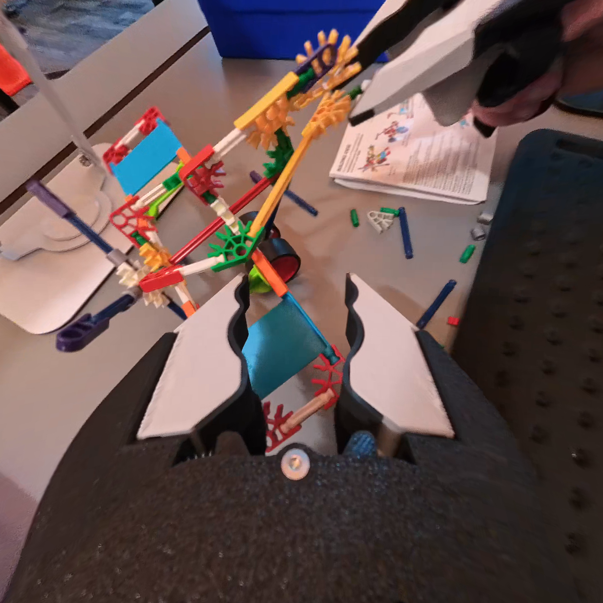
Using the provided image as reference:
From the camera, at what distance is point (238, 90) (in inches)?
13.96

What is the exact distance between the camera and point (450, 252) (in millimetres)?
223

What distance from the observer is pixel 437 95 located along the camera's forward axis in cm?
15.2

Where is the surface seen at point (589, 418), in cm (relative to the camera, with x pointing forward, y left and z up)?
(14.9, -17.0, -6.9)

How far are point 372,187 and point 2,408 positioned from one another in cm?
38.2

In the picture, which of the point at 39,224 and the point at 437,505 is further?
the point at 39,224

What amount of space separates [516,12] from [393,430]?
0.604ft

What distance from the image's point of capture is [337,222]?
9.80 inches

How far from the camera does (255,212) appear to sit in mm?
207

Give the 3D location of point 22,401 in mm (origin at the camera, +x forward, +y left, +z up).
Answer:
(208, 230, -82)

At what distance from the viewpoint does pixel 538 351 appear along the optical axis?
167 millimetres

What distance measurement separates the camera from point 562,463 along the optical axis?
0.14 meters

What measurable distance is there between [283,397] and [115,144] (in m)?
0.25

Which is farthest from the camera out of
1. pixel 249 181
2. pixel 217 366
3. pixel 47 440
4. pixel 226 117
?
pixel 226 117

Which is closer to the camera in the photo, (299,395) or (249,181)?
(299,395)

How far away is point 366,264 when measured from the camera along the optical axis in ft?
0.75

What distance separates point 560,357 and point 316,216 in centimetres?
21.4
